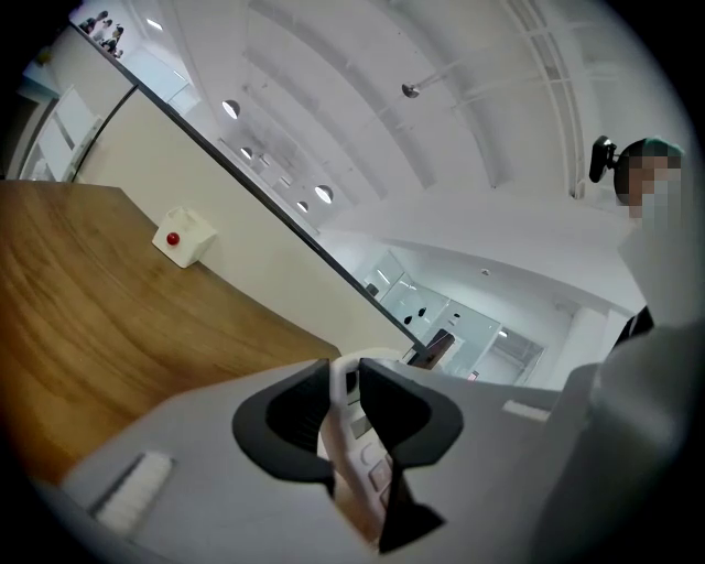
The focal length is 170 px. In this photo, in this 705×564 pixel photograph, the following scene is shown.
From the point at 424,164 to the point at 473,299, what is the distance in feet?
9.438

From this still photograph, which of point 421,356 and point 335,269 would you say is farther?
point 421,356

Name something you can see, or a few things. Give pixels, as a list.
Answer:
- white box (184, 236)
- calculator (358, 447)

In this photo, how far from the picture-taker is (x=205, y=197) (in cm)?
34.3

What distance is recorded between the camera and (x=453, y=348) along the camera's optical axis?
2.829 m

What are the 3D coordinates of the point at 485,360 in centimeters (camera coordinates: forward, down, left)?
(265.2, 166.5, -275.7)

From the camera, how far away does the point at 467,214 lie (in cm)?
198.2

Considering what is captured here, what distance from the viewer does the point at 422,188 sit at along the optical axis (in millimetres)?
3189

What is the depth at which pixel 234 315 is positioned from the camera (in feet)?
1.147

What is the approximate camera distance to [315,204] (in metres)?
5.267

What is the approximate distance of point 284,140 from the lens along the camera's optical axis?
356.1 cm

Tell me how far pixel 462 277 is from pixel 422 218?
1.625 meters

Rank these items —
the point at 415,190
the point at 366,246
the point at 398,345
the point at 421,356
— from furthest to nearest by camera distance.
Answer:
the point at 366,246 → the point at 415,190 → the point at 421,356 → the point at 398,345

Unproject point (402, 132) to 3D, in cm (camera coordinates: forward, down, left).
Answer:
(237.3, -268.4, -95.2)

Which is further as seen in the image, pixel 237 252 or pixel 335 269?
pixel 335 269

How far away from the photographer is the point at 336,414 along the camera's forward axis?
3.80 inches

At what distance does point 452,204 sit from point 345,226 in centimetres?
303.6

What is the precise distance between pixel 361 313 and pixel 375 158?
12.378 feet
